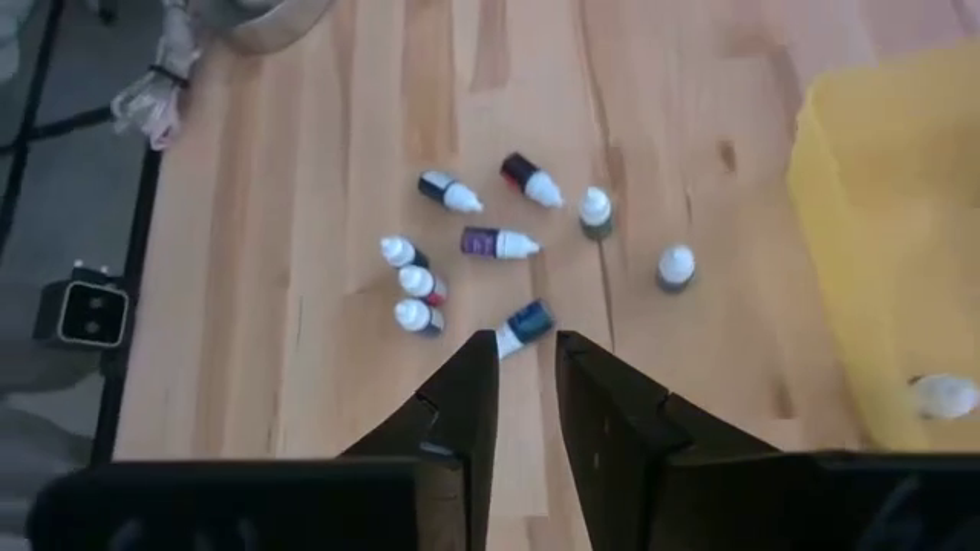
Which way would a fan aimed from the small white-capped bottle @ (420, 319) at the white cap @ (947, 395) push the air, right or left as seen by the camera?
Right
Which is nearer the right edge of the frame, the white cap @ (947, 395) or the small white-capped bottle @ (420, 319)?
The white cap
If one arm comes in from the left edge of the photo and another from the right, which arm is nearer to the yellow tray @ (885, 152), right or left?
Right
